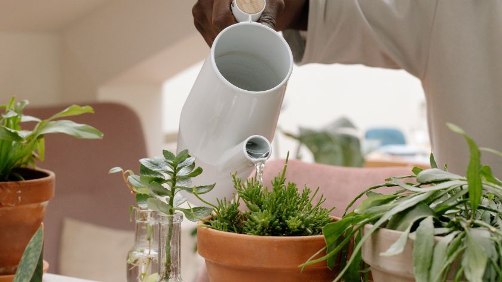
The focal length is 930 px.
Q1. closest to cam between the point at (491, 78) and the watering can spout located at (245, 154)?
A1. the watering can spout located at (245, 154)

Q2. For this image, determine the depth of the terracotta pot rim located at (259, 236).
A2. 107 cm

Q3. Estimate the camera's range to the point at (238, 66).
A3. 137 cm

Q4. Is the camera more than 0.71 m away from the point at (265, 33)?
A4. yes

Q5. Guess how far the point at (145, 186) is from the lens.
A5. 117 cm

